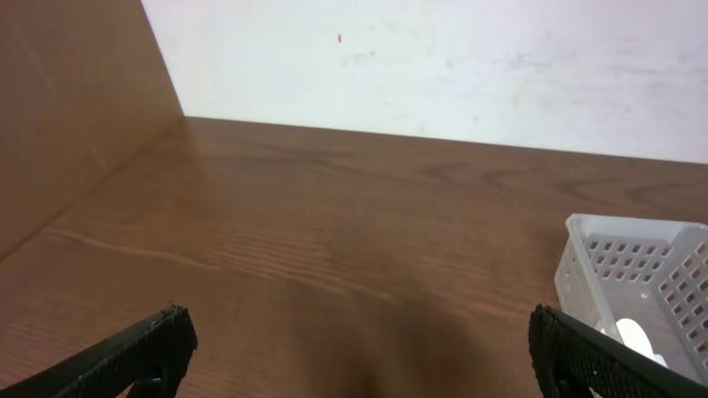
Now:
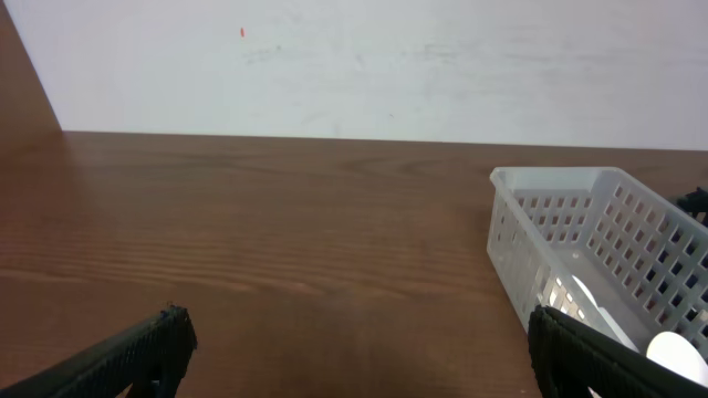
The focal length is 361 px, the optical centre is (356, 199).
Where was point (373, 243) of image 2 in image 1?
[448, 259]
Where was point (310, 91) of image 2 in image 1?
[398, 93]
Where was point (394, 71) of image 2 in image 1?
[483, 78]
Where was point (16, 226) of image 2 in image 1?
[166, 213]
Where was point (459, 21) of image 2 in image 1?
[559, 31]
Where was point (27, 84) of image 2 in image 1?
[159, 80]
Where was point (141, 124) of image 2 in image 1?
[245, 113]
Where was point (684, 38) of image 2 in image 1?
out of view
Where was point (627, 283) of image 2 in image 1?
[692, 336]
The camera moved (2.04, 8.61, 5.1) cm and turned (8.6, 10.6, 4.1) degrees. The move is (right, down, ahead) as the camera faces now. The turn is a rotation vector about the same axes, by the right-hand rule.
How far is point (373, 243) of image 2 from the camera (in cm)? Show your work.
In image 1: (448, 259)
Lens distortion: small
With the camera's turn undone = (448, 259) rotated by (-8.6, -10.6, -4.1) degrees = (387, 309)
Shift in y = 309 − 243 = 66 px
Pixels from centre = 309 − 199 = 110 px
Depth = (focal length × move down − pixels from centre × move ahead) ÷ shift = (361 × 8.61 − 110 × 5.1) ÷ 66 = (3108.21 − 561) ÷ 66 = 2547.21 ÷ 66 = 38.6 cm
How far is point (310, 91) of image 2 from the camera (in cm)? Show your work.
In image 1: (398, 93)
Lens distortion: small
With the camera's turn undone = (398, 93) rotated by (-8.6, -10.6, -4.1) degrees = (325, 150)
Shift in y = 150 − 91 = 59 px
Pixels from centre = 150 − 199 = -49 px
Depth = (focal length × move down − pixels from centre × move ahead) ÷ shift = (361 × 8.61 − (-49) × 5.1) ÷ 59 = (3108.21 − (-249.9)) ÷ 59 = 3358.11 ÷ 59 = 56.9 cm
